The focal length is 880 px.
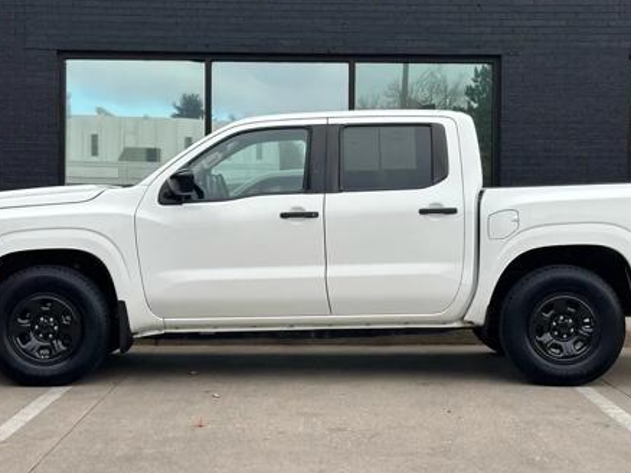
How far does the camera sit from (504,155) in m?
10.2

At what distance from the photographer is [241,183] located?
665 centimetres

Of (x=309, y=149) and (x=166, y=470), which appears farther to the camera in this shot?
(x=309, y=149)

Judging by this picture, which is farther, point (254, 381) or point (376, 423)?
point (254, 381)

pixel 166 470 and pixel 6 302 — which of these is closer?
pixel 166 470

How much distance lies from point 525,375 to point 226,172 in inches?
109

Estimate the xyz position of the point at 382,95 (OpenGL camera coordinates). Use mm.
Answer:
(789, 1655, -10384)

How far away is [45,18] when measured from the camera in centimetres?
1015

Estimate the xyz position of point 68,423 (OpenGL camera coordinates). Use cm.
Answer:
(-161, -121, -580)

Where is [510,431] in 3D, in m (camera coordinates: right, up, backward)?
(1.23, -1.23, -5.58)

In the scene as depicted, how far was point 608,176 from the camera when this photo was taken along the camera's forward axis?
10271 mm

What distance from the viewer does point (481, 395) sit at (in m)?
6.53

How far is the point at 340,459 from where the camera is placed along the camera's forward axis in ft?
16.6

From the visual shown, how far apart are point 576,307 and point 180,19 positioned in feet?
19.2

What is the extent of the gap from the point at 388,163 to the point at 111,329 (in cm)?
244

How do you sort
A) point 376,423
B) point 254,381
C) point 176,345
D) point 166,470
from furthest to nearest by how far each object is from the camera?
point 176,345 → point 254,381 → point 376,423 → point 166,470

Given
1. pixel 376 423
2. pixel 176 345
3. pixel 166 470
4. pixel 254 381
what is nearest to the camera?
pixel 166 470

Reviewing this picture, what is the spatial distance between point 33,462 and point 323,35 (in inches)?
256

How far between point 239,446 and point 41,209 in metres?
2.50

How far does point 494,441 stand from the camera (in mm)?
5379

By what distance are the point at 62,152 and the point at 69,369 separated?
4.32m

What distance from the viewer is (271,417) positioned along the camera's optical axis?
5938 mm

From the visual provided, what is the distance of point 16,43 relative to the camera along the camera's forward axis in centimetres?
1016
